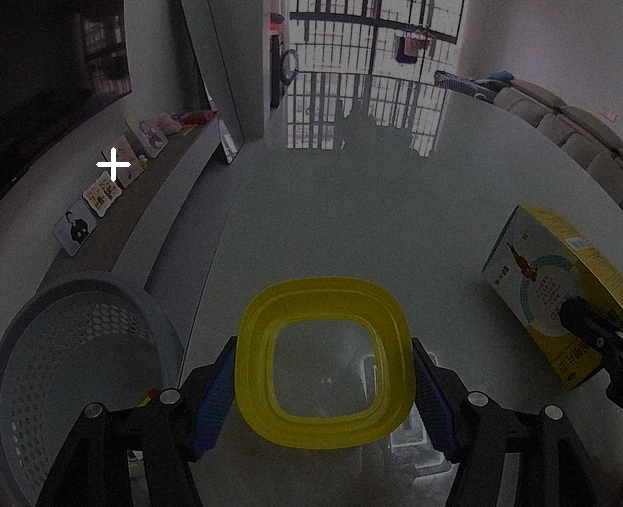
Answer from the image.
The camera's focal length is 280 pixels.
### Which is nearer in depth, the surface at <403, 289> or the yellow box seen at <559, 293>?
The yellow box seen at <559, 293>.

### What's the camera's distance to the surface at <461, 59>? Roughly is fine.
Approximately 270 cm.

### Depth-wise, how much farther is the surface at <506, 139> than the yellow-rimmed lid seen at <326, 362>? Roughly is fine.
Approximately 34 cm.

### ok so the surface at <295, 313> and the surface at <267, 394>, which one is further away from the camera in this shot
The surface at <295, 313>.

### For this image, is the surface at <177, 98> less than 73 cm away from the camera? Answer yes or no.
No.

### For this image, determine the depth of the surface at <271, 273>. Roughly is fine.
Approximately 19 cm.

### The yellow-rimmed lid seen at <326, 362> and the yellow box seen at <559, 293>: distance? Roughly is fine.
Approximately 15 cm.

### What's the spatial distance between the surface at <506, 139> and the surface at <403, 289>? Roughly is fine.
Approximately 56 cm.

